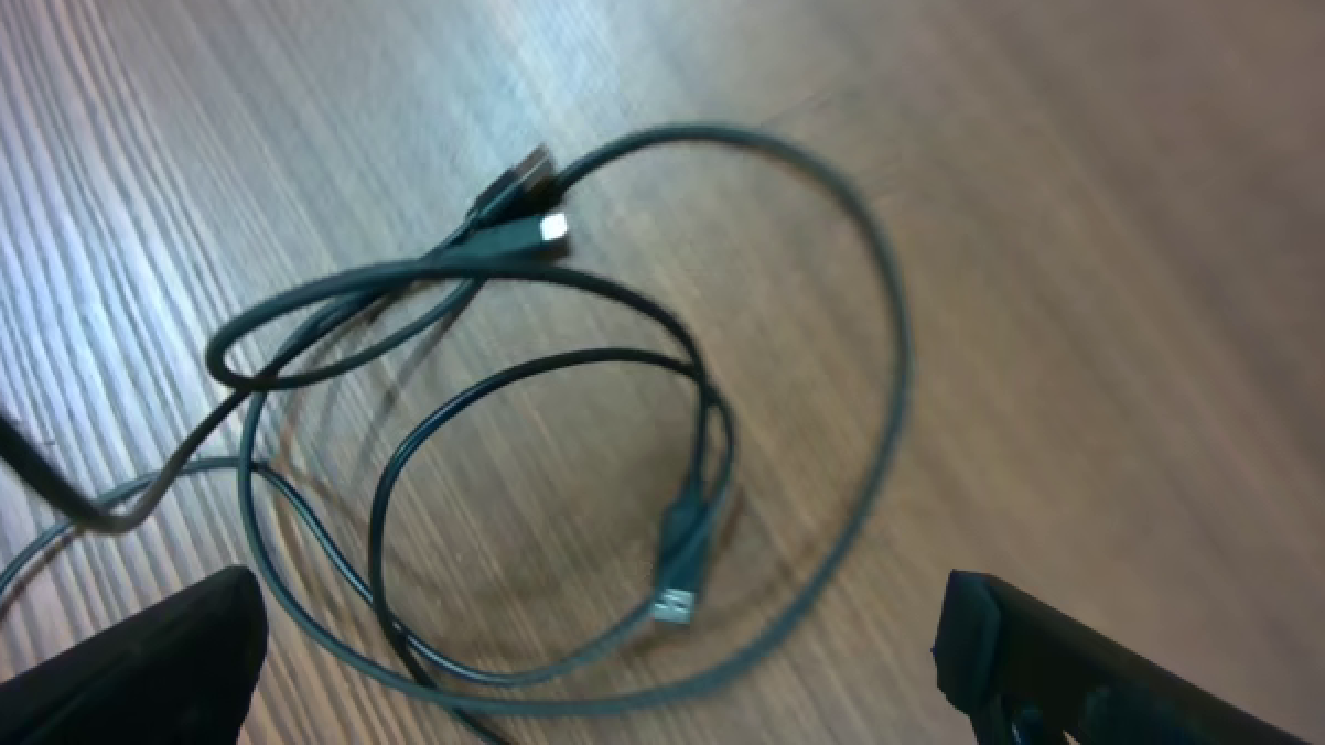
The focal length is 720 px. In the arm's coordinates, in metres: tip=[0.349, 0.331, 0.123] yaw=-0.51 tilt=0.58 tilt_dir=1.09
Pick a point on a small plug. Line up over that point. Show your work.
Small plug: at (680, 569)
Going straight down, the gripper lands at: (621, 521)
Offset right in the picture ~ 0.018 m
Offset up in the picture ~ -0.014 m
Picture right, in the arm's axes = (cos(yaw), sin(yaw)) = (cos(-0.51), sin(-0.51)) = (0.873, -0.488)
Picture up, in the arm's axes = (-sin(yaw), cos(yaw)) = (0.488, 0.873)
Move = offset right * picture right + offset up * picture up = 0.018 * (0.873, -0.488) + (-0.014) * (0.488, 0.873) = (0.009, -0.021) m
Goal = tip + move = (0.349, 0.331) + (0.009, -0.021) = (0.358, 0.310) m
Distance to move = sqrt(0.009**2 + (-0.021)**2) = 0.023 m
Lined up before the move (within 0.02 m)? 0.023 >= 0.02, so no
